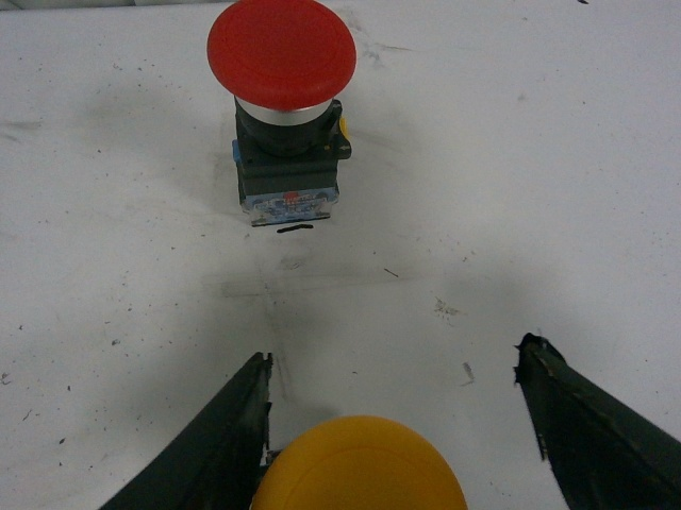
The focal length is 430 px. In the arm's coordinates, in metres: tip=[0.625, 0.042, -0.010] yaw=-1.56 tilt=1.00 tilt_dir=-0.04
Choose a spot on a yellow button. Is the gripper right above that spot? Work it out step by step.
Yellow button: pixel (360, 468)
Going straight down, the gripper lands at: (349, 393)
Error right in the picture: about -0.006 m, after correcting for the viewing angle (in raw pixels, the point is right of the landing spot)
Error up in the picture: about -0.024 m
Picture right, in the arm's axes = (cos(yaw), sin(yaw)) = (cos(-1.56), sin(-1.56)) = (0.011, -1.000)
Picture up, in the arm's axes = (-sin(yaw), cos(yaw)) = (1.000, 0.011)
Move = error right * picture right + error up * picture up = -0.006 * (0.011, -1.000) + (-0.024) * (1.000, 0.011) = (-0.024, 0.006) m
Target = tip + move = (0.625, 0.042) + (-0.024, 0.006) = (0.601, 0.048) m
Distance to move = sqrt((-0.024)^2 + 0.006^2) = 0.025 m
Lined up (within 0.02 m)? 0.025 >= 0.02, so no
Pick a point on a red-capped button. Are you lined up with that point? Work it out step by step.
Red-capped button: pixel (282, 54)
Going straight down, the gripper lands at: (349, 393)
Error right in the picture: about -0.026 m
Error up in the picture: about 0.071 m
Picture right, in the arm's axes = (cos(yaw), sin(yaw)) = (cos(-1.56), sin(-1.56)) = (0.011, -1.000)
Picture up, in the arm's axes = (-sin(yaw), cos(yaw)) = (1.000, 0.011)
Move = error right * picture right + error up * picture up = -0.026 * (0.011, -1.000) + 0.071 * (1.000, 0.011) = (0.071, 0.027) m
Target = tip + move = (0.625, 0.042) + (0.071, 0.027) = (0.696, 0.069) m
Distance to move = sqrt(0.071^2 + 0.027^2) = 0.076 m
Lined up (within 0.02 m)? 0.076 >= 0.02, so no
